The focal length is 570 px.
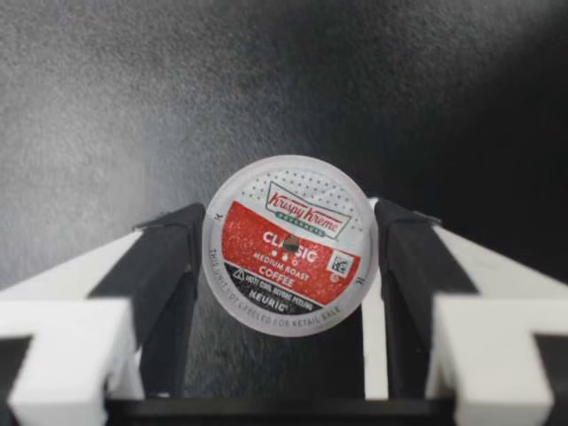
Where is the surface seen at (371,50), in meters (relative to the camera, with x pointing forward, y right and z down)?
(0.244, 0.039, -0.074)

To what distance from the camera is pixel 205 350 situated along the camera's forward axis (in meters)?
0.237

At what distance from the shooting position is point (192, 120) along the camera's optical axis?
0.247 m

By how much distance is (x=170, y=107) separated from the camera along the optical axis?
0.249 metres

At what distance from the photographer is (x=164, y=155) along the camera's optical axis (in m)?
0.247

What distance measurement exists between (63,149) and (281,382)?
140mm

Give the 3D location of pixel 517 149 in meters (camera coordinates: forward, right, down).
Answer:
(0.235, 0.098, -0.030)

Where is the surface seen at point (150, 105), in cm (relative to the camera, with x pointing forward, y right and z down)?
(25.0, -5.8, -5.1)

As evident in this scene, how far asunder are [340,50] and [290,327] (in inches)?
6.17

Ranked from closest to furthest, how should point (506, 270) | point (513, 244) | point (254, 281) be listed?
1. point (506, 270)
2. point (254, 281)
3. point (513, 244)

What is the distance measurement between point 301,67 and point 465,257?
177mm

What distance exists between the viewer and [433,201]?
9.27 inches

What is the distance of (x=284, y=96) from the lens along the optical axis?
0.803ft

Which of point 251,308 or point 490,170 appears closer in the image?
point 251,308

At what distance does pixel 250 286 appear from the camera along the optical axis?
125 millimetres

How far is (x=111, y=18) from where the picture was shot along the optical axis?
0.837 feet

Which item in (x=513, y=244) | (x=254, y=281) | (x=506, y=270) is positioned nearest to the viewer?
(x=506, y=270)

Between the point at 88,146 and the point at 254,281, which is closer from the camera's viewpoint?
the point at 254,281

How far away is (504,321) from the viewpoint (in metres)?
0.065

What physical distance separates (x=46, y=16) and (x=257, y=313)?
0.203m

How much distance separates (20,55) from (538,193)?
0.235 metres

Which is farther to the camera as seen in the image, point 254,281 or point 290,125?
point 290,125

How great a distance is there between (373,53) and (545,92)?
0.242 ft
